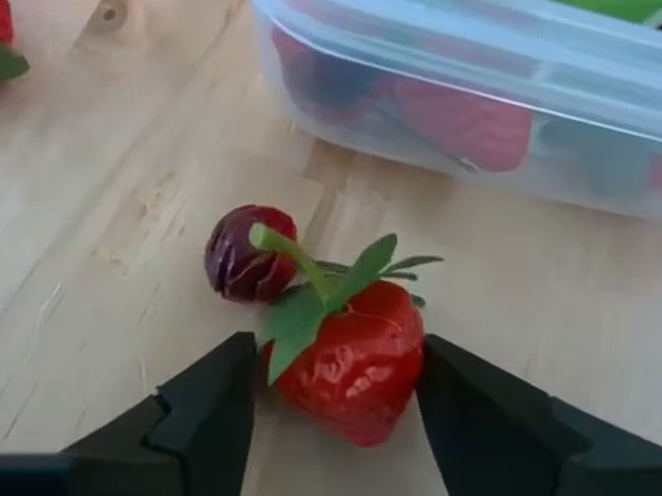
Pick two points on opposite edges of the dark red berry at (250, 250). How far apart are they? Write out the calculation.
Actual size ≈ 2.1 cm
Endpoints: (250, 204), (250, 302)
Apparent size = 302 − 204 = 98 px
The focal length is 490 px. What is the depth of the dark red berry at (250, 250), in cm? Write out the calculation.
Depth = focal length × actual size / apparent size = 490 × 2.1 / 98 = 10.5 cm
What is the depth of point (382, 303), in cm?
10.1
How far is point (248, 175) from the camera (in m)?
0.12
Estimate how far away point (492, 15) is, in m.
0.07
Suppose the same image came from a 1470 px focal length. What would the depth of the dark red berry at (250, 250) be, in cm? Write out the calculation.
Depth = focal length × actual size / apparent size = 1470 × 2.1 / 98 = 31.5 cm
